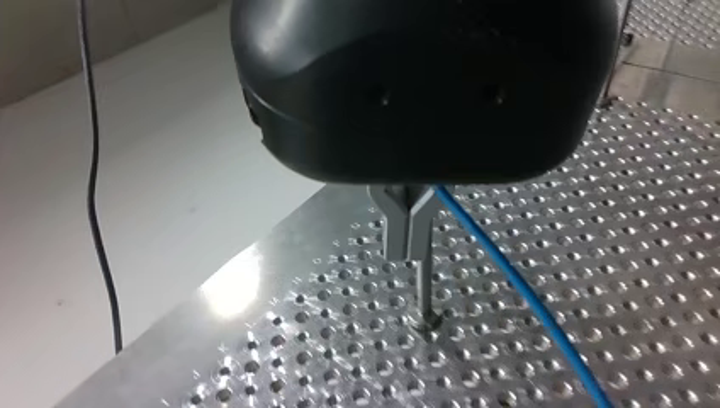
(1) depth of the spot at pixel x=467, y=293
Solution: 30.9 cm
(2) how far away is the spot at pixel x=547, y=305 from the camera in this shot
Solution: 29.1 cm
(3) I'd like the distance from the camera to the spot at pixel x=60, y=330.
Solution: 119.5 cm
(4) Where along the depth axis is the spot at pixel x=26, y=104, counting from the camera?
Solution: 210.2 cm
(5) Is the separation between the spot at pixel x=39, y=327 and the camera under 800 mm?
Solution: no
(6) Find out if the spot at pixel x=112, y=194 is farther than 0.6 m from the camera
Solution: yes
